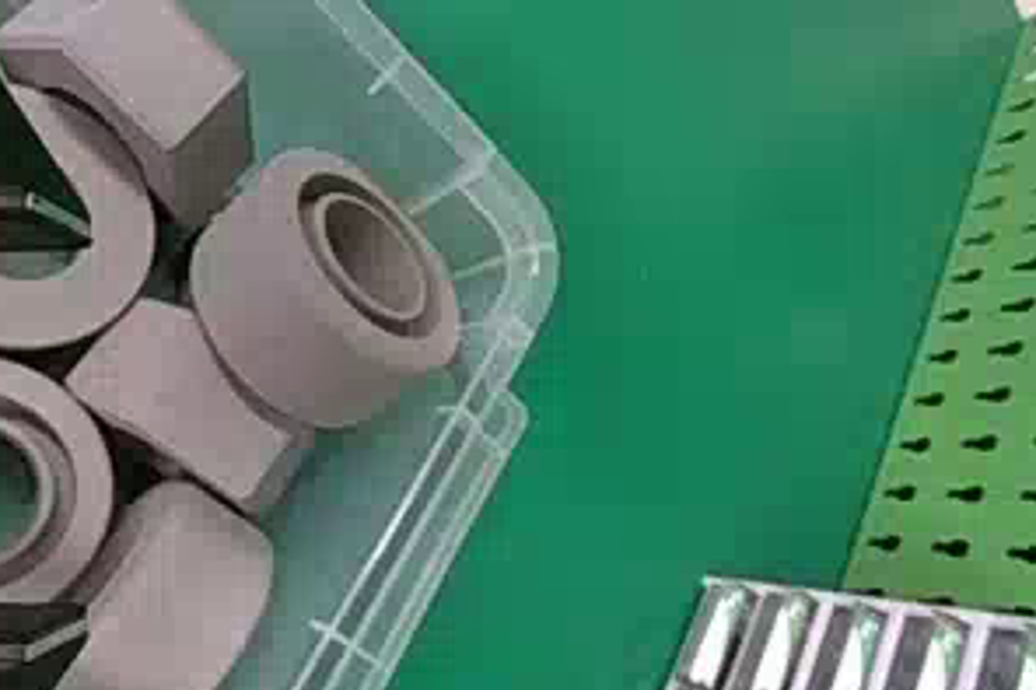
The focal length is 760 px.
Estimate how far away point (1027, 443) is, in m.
0.589
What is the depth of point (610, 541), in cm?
50.6
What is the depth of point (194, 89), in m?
0.281
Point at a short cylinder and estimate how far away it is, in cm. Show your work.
Position in the image: (197, 607)
Opposite edges: (100, 592), (242, 644)
Apparent span = sqrt((242 - 100)^2 + (644 - 592)^2) = 151 px
Actual span ≈ 5.1 cm
Distance = focal length * actual span / apparent span = 760 * 5.1 / 151 = 25.7 cm
